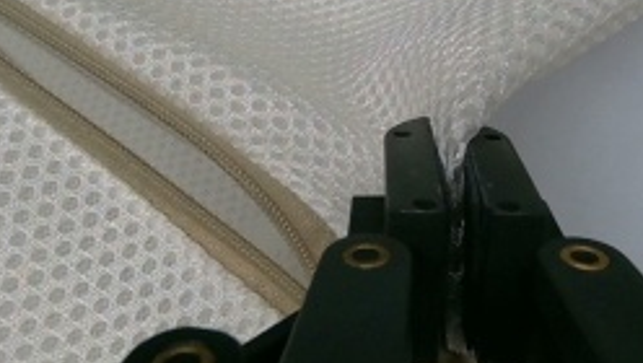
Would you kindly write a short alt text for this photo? Gripper pinching white mesh fabric
Compare the depth of point x=525, y=146 and point x=3, y=333. Which is farther? Point x=525, y=146
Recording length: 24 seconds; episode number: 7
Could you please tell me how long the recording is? 24 seconds
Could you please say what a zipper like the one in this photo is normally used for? It is used to open and close an opening in fabric.
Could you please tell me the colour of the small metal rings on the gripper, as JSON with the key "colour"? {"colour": "gold"}
